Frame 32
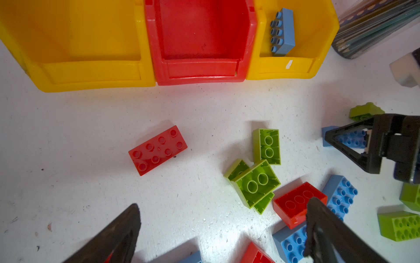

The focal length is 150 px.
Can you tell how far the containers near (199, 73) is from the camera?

19.0 centimetres

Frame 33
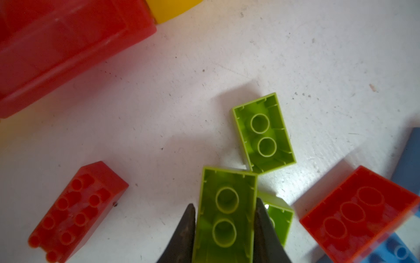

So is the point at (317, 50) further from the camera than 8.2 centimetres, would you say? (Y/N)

Y

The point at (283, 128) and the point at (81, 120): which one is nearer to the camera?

The point at (283, 128)

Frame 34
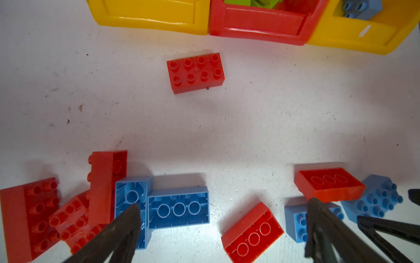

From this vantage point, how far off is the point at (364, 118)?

21.5 centimetres

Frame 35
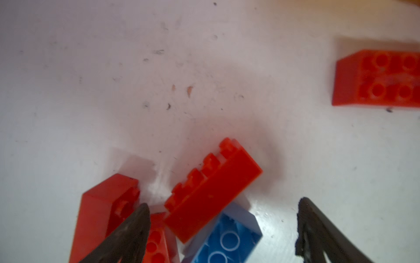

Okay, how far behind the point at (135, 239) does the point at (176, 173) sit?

3.5 centimetres

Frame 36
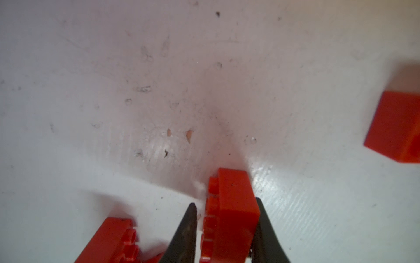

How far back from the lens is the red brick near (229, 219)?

7.3 centimetres

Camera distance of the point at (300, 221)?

11.1 centimetres

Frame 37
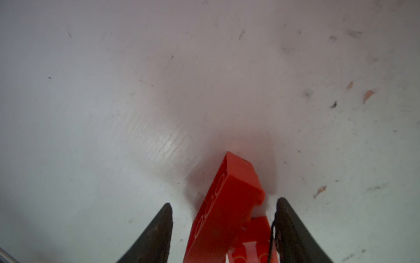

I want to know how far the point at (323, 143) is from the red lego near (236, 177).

6.6 centimetres

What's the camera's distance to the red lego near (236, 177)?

7.4 centimetres

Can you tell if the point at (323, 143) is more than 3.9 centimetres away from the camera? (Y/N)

Y

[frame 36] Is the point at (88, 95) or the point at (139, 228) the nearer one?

The point at (88, 95)

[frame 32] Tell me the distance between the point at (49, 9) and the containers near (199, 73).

21.2 centimetres

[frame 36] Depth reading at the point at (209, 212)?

7.7 centimetres

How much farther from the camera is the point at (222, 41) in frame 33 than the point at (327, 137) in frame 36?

3.5 centimetres

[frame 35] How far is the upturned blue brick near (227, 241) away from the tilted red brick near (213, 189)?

4.2 centimetres

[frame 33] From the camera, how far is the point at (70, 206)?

10.4 centimetres

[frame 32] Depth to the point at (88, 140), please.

18.5 centimetres

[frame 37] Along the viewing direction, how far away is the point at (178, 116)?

10.1 centimetres

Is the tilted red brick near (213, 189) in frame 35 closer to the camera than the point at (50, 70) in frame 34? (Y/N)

Y

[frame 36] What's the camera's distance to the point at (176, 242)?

6.5 centimetres

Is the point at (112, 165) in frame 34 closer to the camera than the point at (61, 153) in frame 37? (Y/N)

N

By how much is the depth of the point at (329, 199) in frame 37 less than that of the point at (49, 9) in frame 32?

8.8 centimetres

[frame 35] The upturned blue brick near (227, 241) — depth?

10.2 centimetres

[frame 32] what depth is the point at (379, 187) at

26.3 centimetres

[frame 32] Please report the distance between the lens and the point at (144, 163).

17.2 centimetres

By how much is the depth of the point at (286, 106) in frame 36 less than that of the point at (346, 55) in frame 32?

20.8 centimetres

